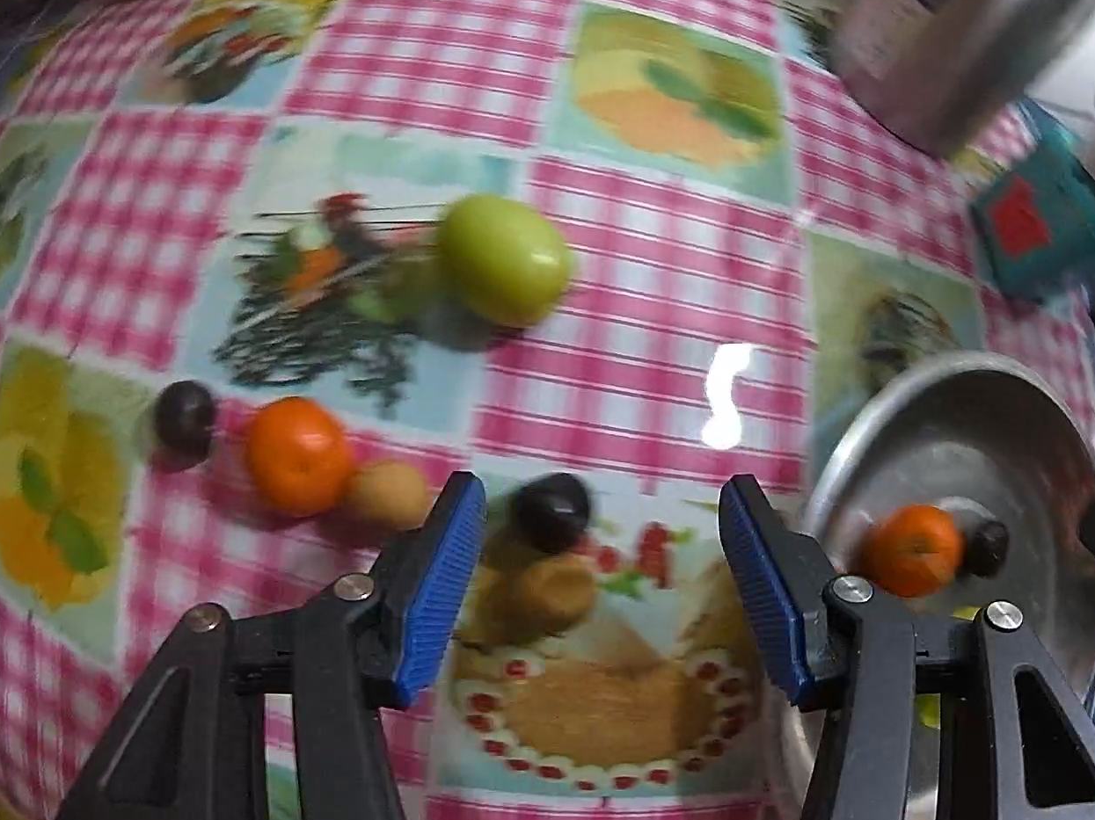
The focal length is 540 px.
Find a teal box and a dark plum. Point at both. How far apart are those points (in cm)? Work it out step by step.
Teal box: at (1046, 224), depth ≈ 20.6 cm
Dark plum: at (555, 511), depth ≈ 14.7 cm
Difference across the image ≈ 27.1 cm
Depth difference = 20.6 - 14.7 = 5.9 cm
Total distance = √(difference across the image² + depth difference²) = √(27.1² + 5.9²) = 27.7 cm
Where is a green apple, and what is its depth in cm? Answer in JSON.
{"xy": [507, 259], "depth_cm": 15.8}
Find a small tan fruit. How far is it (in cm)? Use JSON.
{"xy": [388, 492], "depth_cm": 14.0}
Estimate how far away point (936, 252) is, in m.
0.242
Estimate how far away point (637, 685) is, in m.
0.153
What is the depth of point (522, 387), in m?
0.180
